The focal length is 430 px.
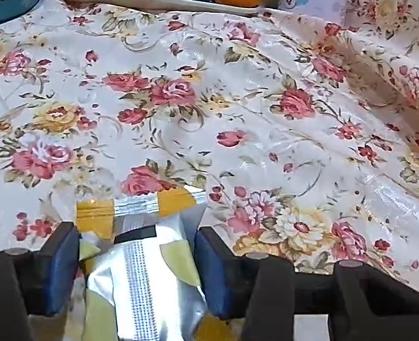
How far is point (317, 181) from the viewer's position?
21.2cm

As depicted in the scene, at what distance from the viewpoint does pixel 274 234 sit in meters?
0.186

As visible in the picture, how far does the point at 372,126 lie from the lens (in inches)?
10.13

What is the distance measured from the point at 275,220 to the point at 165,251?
0.240ft

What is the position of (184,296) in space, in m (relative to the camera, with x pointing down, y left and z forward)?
(0.037, 0.007, 0.123)

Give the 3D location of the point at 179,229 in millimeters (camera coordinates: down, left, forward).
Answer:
(19, 9, 141)

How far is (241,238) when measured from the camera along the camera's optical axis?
18.2cm

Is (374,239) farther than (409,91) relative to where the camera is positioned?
No

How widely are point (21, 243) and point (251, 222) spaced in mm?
98

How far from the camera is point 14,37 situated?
0.271 m

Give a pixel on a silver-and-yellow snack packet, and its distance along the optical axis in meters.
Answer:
(144, 272), 0.126 meters

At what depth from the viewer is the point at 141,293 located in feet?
0.398

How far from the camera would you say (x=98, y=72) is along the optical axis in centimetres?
25.7

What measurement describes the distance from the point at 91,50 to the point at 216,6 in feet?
0.378

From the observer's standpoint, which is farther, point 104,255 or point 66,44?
point 66,44

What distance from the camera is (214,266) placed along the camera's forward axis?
0.374ft

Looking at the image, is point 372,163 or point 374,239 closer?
point 374,239

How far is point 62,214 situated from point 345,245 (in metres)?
0.124
